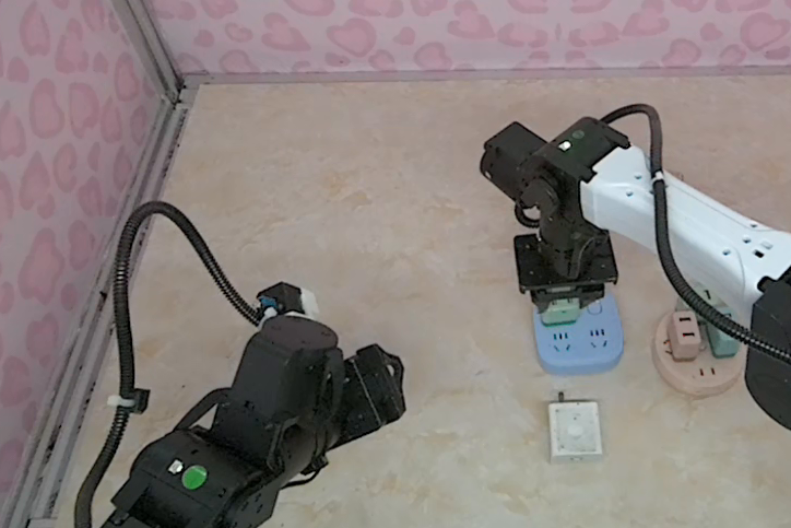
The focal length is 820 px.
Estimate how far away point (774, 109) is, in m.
1.193
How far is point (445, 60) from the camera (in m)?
1.253
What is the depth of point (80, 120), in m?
1.051
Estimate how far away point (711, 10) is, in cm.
118.5
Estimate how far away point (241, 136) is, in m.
1.179
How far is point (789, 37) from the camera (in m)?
1.224
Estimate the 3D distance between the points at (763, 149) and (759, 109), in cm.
7.9
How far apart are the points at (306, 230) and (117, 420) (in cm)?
48.5
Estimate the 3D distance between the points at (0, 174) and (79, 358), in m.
0.251
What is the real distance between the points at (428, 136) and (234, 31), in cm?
33.3
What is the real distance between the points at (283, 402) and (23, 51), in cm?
60.4
